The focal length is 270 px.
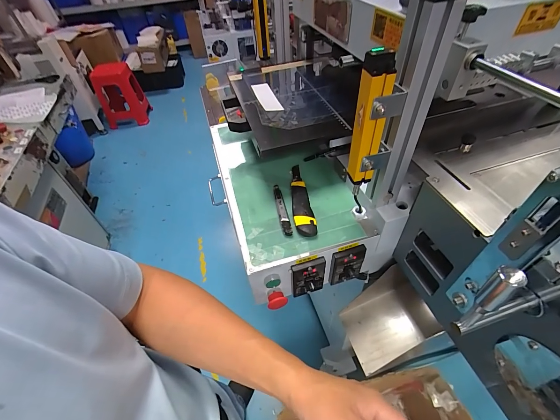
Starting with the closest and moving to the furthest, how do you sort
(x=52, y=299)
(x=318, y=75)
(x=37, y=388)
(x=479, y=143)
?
(x=37, y=388)
(x=52, y=299)
(x=479, y=143)
(x=318, y=75)

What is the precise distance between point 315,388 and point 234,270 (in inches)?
65.91

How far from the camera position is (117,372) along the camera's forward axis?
24.5 centimetres

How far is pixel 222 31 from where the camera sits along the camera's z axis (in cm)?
203.8

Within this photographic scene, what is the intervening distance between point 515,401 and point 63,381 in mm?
496

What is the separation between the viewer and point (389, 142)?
1.322ft

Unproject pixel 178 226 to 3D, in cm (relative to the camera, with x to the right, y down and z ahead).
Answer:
(-72.4, 11.6, 196.6)

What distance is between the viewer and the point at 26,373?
0.563 ft

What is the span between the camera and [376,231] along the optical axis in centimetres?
49.8

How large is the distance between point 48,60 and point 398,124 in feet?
8.40

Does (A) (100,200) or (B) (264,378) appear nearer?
(B) (264,378)

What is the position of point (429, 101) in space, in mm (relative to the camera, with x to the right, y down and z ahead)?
(195, -142, 356)

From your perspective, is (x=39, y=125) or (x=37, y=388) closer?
(x=37, y=388)

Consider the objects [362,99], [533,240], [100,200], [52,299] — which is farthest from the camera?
[100,200]

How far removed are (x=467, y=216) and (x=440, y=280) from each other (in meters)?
0.13

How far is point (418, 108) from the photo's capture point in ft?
1.18

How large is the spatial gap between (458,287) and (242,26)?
2.37m

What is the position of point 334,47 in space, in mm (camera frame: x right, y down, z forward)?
(131, -386, 653)

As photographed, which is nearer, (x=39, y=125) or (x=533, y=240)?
(x=533, y=240)

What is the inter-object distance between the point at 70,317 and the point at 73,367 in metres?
0.04

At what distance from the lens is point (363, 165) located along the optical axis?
406 mm

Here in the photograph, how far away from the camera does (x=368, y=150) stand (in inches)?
15.54

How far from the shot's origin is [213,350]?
30.6 cm
